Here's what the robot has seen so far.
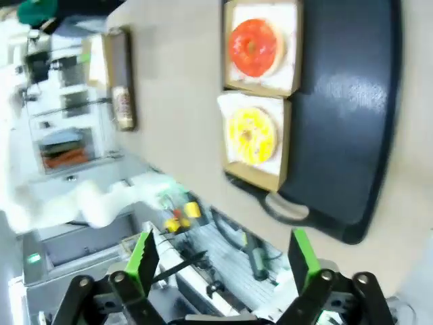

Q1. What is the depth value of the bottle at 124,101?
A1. 81.5 centimetres.

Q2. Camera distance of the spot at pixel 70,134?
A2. 355.4 centimetres.

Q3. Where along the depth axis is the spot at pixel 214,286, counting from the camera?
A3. 94.5 centimetres.

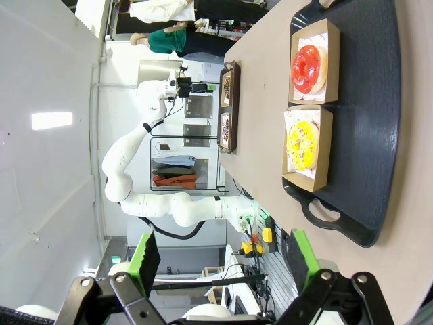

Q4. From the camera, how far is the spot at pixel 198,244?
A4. 477.3 centimetres.

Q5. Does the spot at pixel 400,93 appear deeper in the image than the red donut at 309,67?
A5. No.

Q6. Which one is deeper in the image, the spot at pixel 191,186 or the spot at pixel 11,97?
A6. The spot at pixel 191,186.

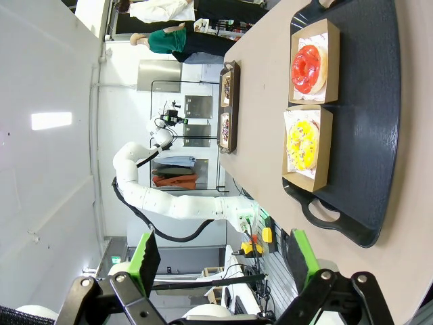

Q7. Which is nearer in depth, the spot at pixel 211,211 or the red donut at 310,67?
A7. The red donut at 310,67.

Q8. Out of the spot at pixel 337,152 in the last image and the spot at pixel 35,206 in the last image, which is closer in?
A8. The spot at pixel 337,152 in the last image.

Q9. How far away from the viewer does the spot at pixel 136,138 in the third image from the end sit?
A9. 90.2 centimetres.

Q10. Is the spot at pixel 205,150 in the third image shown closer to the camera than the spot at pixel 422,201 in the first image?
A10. No.

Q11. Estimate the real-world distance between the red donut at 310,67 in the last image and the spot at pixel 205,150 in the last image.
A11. 414.0 centimetres.

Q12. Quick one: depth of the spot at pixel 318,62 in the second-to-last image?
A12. 35.9 centimetres.

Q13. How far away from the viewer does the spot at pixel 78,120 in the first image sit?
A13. 361.5 centimetres.

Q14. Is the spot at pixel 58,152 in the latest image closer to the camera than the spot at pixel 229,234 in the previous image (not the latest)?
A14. Yes.

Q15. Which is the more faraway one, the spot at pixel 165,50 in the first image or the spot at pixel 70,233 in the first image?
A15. The spot at pixel 70,233 in the first image.

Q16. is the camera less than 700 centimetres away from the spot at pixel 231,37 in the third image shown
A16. Yes.

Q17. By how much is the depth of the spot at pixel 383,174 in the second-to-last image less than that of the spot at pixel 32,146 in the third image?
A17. 167.3 centimetres.

